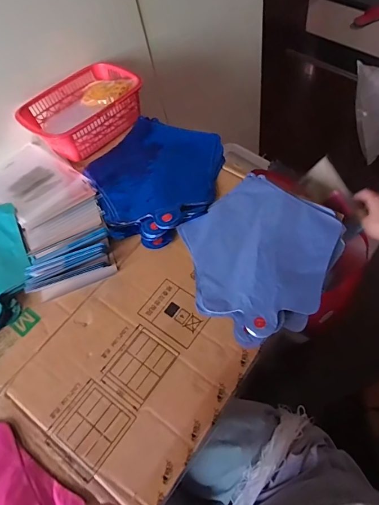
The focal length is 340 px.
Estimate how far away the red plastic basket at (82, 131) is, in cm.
65.8
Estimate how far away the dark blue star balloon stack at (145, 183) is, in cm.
61.6
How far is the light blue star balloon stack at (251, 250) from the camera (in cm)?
51.9
